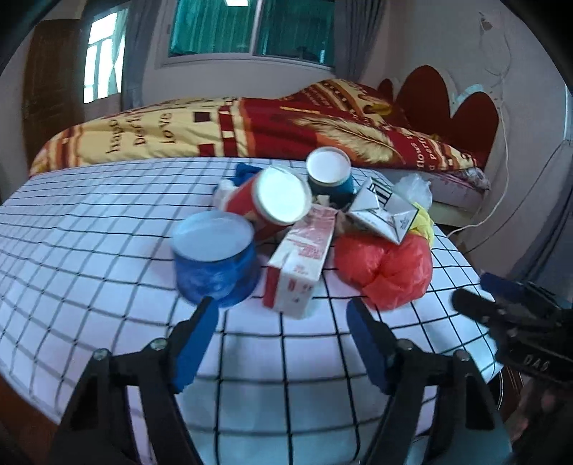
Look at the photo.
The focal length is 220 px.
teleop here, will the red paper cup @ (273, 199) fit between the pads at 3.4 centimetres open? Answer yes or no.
No
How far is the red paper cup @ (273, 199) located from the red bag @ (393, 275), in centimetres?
~12.0 centimetres
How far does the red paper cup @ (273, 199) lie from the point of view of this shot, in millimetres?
~171 millimetres
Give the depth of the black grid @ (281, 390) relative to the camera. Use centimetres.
~12.5 centimetres
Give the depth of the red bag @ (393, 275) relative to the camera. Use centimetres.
~17.0 centimetres
